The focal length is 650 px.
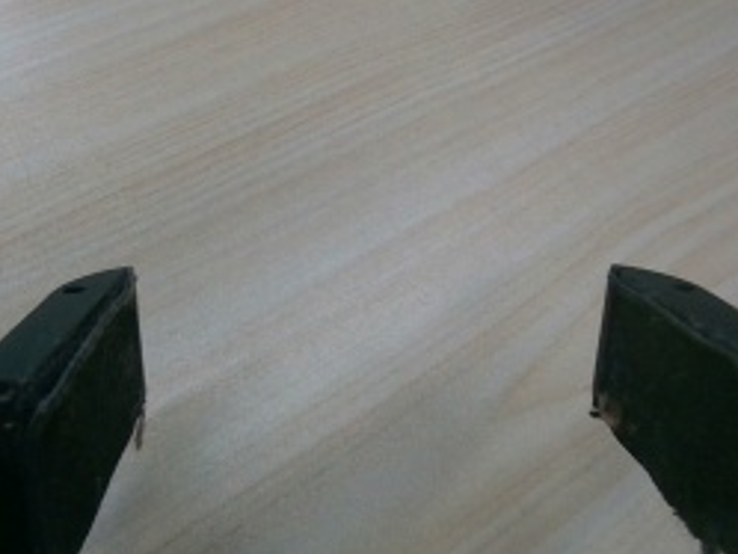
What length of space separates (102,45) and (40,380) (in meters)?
0.12

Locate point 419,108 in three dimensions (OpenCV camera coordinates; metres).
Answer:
(0.013, -0.043, 0.166)

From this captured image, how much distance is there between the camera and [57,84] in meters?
0.15

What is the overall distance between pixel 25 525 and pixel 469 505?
80 mm

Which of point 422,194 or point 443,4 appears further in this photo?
point 443,4

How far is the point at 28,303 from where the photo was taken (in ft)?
0.40

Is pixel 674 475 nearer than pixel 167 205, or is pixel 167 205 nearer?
pixel 674 475

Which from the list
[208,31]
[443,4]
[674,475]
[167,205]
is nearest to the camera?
[674,475]

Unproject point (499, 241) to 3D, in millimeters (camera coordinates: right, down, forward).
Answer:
(29, -8, 150)

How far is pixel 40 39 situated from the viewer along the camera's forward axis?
0.15 meters

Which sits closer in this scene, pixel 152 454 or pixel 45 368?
pixel 45 368

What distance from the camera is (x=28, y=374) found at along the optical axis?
62 millimetres

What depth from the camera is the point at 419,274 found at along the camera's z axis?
0.466ft

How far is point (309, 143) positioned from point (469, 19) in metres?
0.07

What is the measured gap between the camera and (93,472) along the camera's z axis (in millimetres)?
75

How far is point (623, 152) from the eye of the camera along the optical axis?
17.0 centimetres

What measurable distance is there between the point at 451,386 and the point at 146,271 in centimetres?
6.7

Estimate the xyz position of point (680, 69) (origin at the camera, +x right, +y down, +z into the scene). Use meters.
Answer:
(0.089, -0.060, 0.190)

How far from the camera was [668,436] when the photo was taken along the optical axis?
0.09 metres

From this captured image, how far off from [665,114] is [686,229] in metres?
0.04

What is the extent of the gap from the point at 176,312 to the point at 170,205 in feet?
0.09

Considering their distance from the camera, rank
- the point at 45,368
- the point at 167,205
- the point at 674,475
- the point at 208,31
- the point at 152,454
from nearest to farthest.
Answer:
the point at 45,368 < the point at 674,475 < the point at 152,454 < the point at 167,205 < the point at 208,31

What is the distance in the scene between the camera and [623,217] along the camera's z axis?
0.16 m
